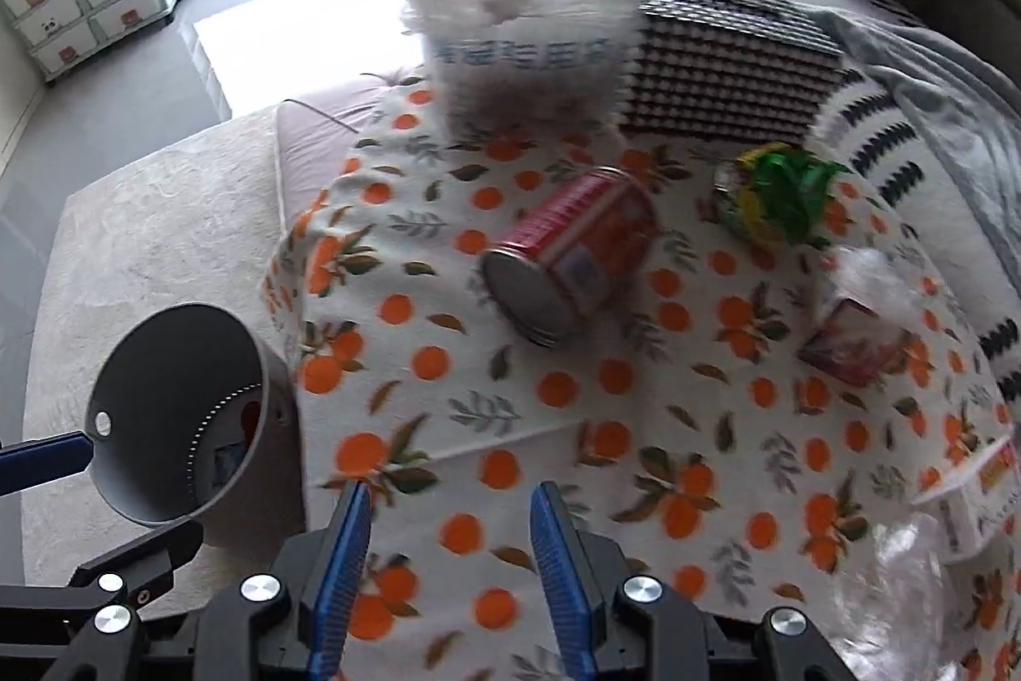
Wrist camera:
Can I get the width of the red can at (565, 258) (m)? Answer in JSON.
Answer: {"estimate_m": 0.058}
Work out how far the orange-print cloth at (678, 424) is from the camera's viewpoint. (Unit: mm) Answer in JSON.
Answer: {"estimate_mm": 251}
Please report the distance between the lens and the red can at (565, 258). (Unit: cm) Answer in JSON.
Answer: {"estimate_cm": 22.6}
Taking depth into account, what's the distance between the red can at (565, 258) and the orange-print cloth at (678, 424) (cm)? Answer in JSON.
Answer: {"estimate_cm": 11.0}
